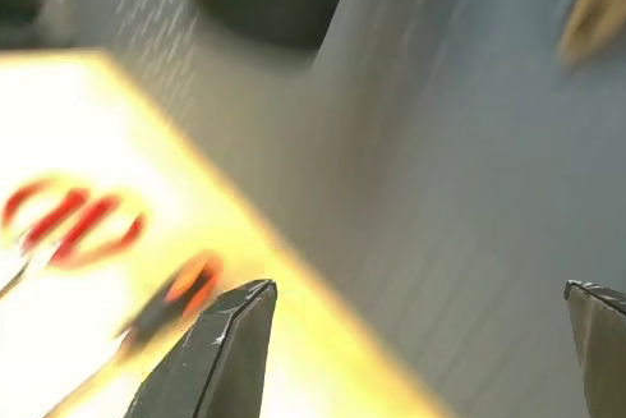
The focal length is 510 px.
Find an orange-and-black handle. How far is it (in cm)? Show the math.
Position in the image: (187, 292)
Endpoints: (159, 289), (188, 318)
Size in the image = sqrt((188 - 159)^2 + (318 - 289)^2) = 41 px
True size ≈ 2.8 cm
Depth = focal length * true size / size in the image = 510 * 2.8 / 41 = 34.8 cm
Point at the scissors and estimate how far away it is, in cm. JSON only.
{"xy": [78, 205], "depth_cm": 39.5}
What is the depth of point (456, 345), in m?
0.33
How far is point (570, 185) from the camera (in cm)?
24.4
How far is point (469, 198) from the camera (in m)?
0.29
